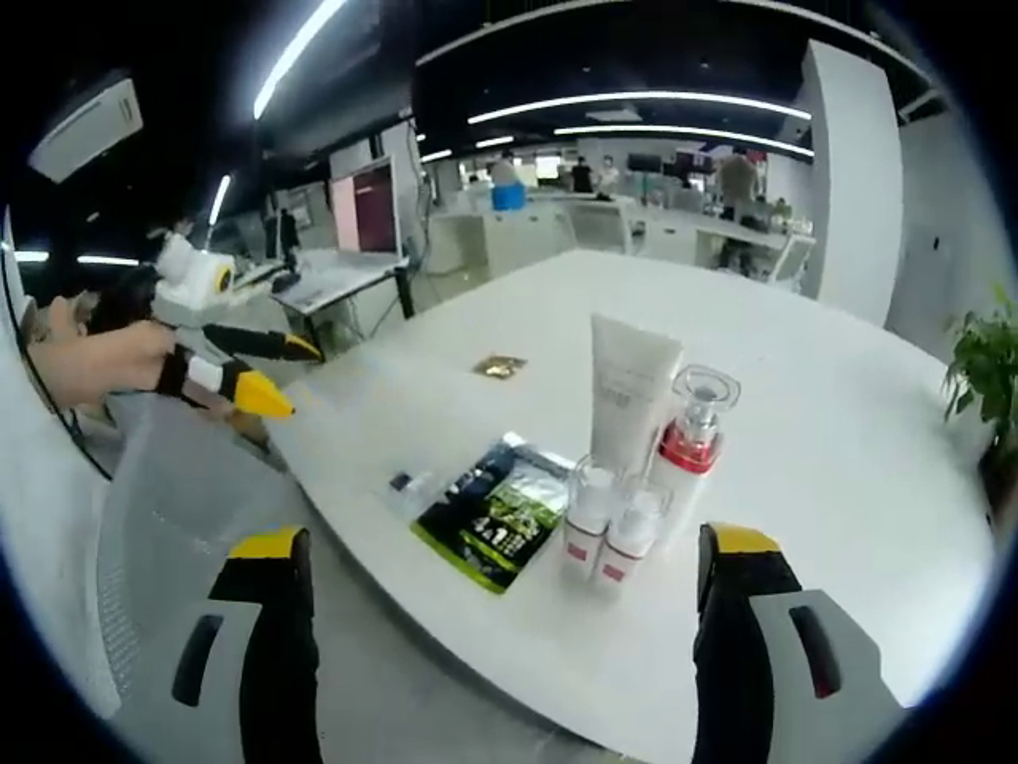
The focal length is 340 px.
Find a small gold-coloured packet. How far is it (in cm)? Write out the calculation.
Pixel: (500, 365)
Opposite edges: (474, 367), (522, 367)
Size in the image = 522 - 474 = 48 px
Real size ≈ 7.5 cm
Depth = focal length × real size / size in the image = 340 × 7.5 / 48 = 53.1 cm
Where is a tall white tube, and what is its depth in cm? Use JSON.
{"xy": [629, 395], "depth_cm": 19.2}
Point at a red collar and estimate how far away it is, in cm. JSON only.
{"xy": [689, 438], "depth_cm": 17.3}
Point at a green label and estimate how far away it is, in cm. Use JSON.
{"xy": [493, 514], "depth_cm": 29.7}
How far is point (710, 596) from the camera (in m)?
0.065
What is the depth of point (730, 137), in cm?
285.2
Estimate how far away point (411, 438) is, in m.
0.405
